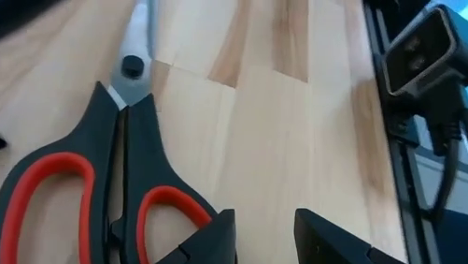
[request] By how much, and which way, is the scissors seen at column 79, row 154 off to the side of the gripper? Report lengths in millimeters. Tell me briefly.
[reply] Looks like 62mm left.
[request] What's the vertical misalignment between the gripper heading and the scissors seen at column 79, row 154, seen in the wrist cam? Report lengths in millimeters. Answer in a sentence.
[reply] Go 27mm up.
